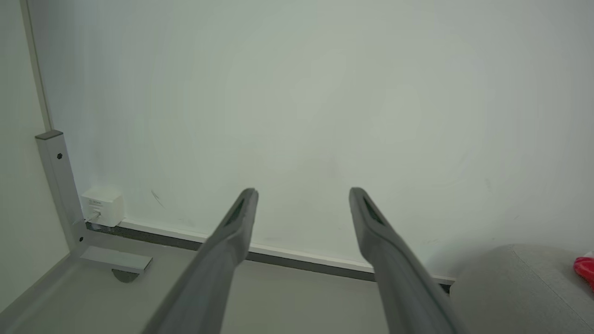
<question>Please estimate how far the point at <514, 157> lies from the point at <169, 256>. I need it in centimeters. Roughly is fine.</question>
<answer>roughly 99 cm</answer>
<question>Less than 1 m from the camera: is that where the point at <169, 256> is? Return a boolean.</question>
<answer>true</answer>
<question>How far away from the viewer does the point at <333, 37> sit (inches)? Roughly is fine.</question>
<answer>roughly 18 in</answer>
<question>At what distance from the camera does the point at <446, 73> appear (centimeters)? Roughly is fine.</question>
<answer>roughly 48 cm</answer>
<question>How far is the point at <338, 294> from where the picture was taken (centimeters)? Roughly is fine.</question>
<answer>roughly 68 cm</answer>
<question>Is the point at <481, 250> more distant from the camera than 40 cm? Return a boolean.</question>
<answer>true</answer>
